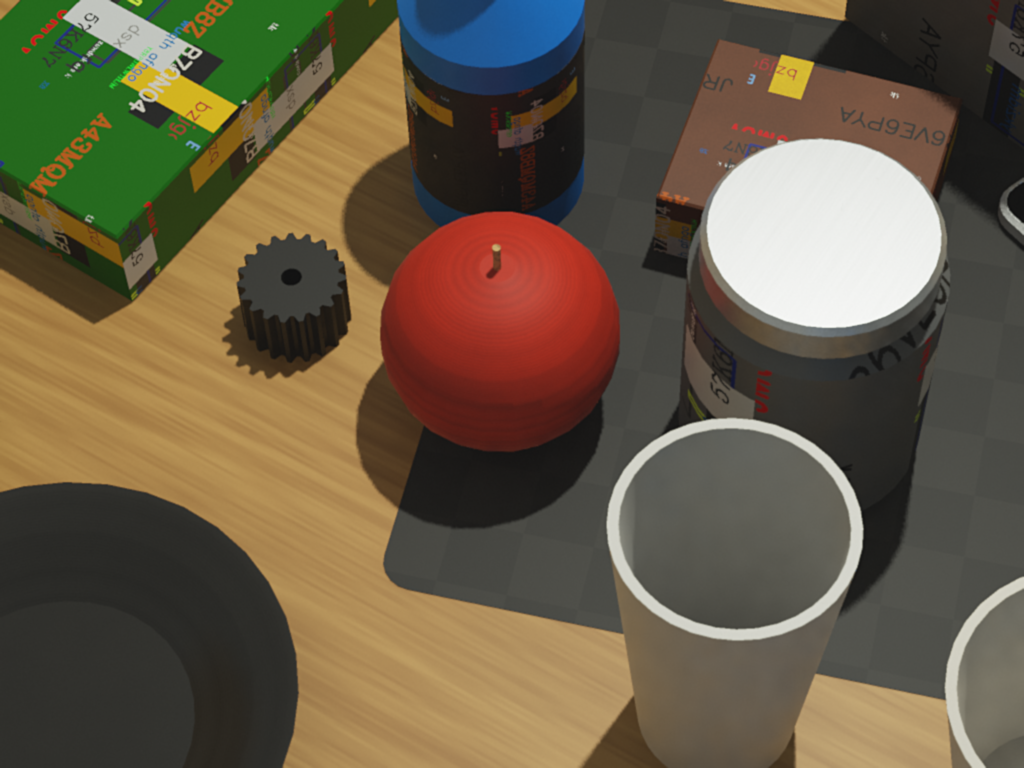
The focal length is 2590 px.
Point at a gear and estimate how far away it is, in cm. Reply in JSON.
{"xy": [294, 297], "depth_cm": 83.9}
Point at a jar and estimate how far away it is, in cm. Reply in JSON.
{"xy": [819, 304], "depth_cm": 73.1}
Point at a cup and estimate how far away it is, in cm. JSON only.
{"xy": [734, 565], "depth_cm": 75.5}
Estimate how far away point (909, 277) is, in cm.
73.6
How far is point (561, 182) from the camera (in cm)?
86.4
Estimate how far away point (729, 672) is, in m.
0.69
